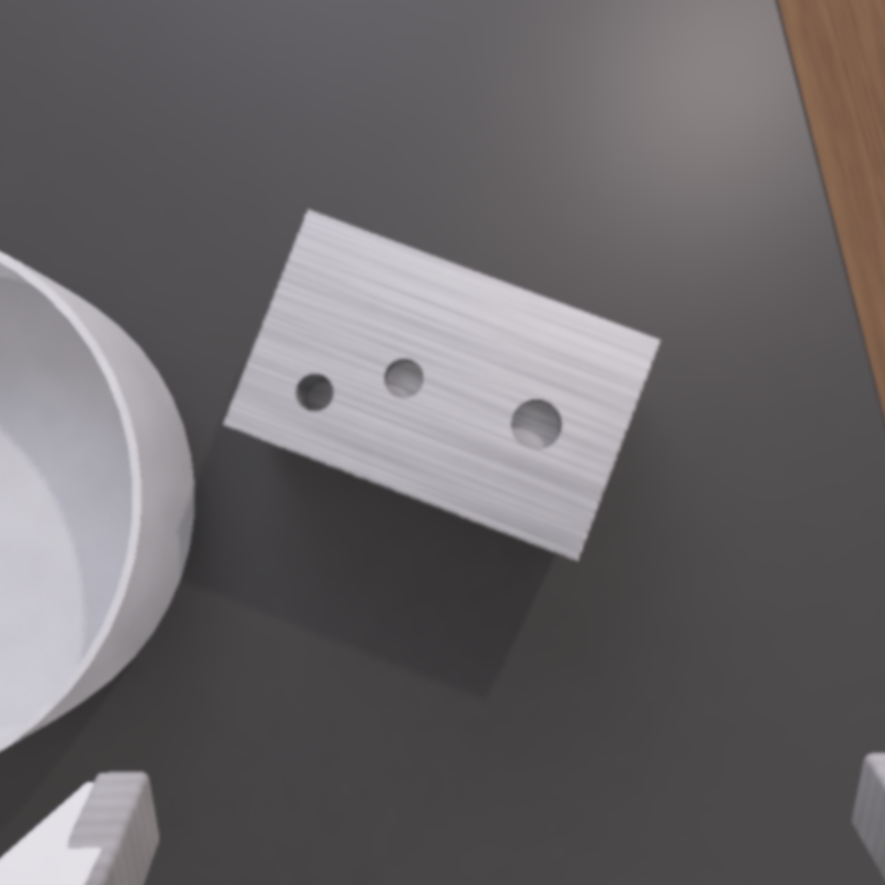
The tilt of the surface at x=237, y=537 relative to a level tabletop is 0 degrees.
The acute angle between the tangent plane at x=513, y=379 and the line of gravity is 90 degrees.
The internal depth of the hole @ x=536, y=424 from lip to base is 0.009 m.
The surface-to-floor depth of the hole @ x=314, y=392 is 0.017 m.
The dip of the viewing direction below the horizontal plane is 86 degrees.
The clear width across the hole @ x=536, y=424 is 0.013 m.
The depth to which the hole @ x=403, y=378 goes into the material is 0.008 m.
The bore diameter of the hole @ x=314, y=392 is 0.010 m.
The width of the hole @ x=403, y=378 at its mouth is 0.010 m.
